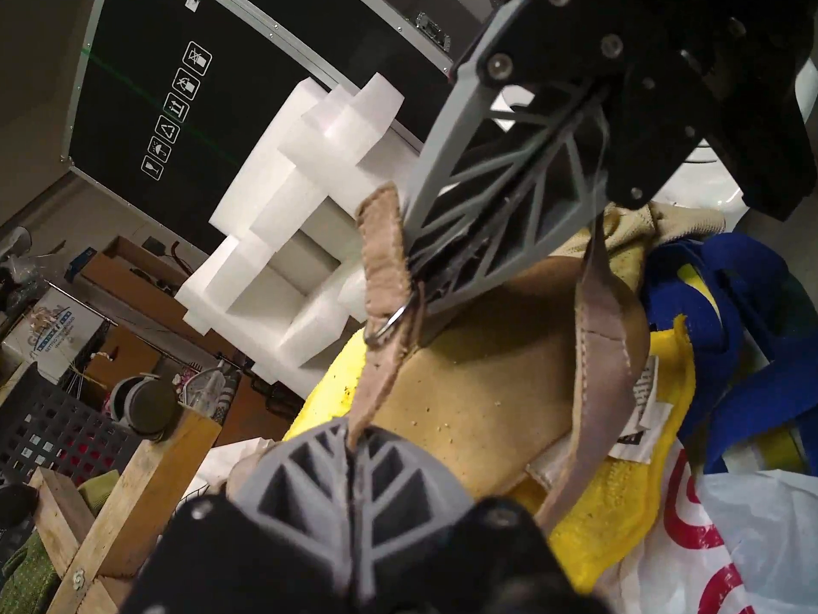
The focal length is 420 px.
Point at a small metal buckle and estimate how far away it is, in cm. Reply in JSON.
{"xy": [380, 336], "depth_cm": 10.7}
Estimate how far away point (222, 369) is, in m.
1.909
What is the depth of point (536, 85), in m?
0.085
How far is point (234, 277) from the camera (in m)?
1.052
